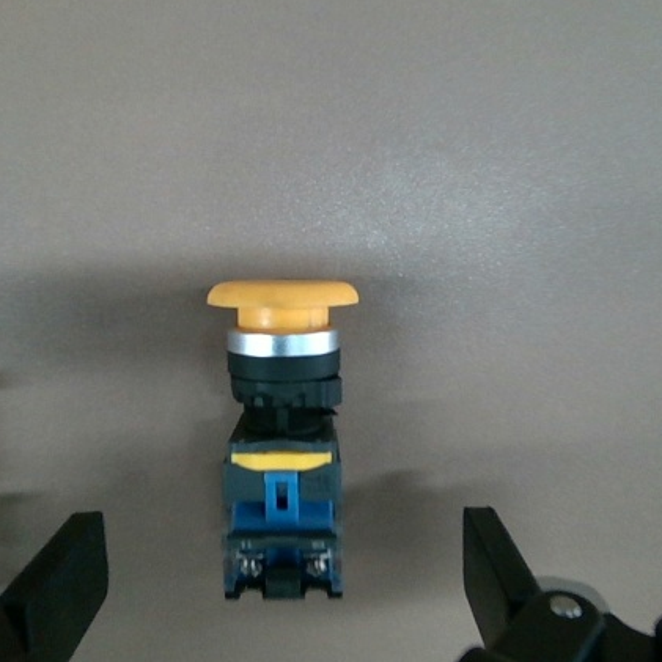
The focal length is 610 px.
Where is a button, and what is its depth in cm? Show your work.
Position in the image: (282, 441)
Endpoints: (283, 280), (283, 598)
Size in pixels = 598 - 280 = 318 px
Physical size: about 8.1 cm
Depth = focal length * physical size / size in pixels = 610 * 8.1 / 318 = 15.5 cm
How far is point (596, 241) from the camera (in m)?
0.181
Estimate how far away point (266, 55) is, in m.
0.174
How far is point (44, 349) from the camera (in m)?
0.176
